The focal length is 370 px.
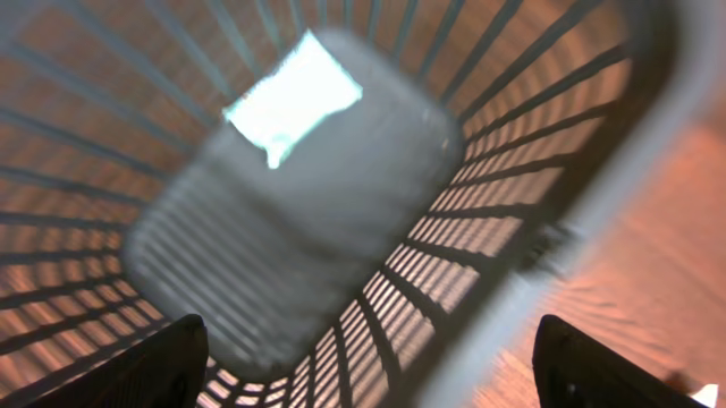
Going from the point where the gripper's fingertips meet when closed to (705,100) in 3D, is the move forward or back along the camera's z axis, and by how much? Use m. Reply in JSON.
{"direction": "forward", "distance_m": 0.067}

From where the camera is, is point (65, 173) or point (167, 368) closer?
point (167, 368)

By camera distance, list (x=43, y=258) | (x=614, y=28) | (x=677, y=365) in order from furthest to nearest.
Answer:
(x=677, y=365) → (x=43, y=258) → (x=614, y=28)

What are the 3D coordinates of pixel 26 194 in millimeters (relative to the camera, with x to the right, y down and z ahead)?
(-230, -7, 248)

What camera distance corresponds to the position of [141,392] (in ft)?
0.231

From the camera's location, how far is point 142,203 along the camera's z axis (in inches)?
14.10

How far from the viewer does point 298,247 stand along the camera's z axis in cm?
39.6

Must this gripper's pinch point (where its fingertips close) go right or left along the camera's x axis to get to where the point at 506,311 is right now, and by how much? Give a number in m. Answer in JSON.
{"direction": "right", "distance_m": 0.062}

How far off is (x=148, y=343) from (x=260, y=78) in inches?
13.68

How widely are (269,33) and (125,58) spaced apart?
137 mm

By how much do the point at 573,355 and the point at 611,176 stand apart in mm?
126

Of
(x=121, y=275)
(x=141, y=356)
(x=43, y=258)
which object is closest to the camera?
(x=141, y=356)

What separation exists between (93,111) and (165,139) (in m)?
0.077

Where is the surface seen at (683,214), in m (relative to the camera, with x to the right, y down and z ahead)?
(0.392, 0.012, 0.447)

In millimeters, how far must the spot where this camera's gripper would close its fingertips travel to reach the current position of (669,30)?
193

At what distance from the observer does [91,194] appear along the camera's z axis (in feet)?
0.976

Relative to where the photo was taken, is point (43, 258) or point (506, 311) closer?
point (506, 311)

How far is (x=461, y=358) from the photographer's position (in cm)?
15.8

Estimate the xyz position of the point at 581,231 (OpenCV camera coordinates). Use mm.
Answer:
(96, 12, 161)

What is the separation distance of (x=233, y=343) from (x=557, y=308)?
0.369 meters

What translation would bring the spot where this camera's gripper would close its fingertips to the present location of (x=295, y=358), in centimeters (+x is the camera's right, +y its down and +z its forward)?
(-7.1, 12.7, 28.8)

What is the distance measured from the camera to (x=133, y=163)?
31.2cm

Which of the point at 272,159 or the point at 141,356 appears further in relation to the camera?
the point at 272,159

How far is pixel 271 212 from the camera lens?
0.397m

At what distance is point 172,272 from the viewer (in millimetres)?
387

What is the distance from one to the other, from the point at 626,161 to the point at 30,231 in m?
0.383

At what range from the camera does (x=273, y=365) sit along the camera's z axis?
0.385 meters
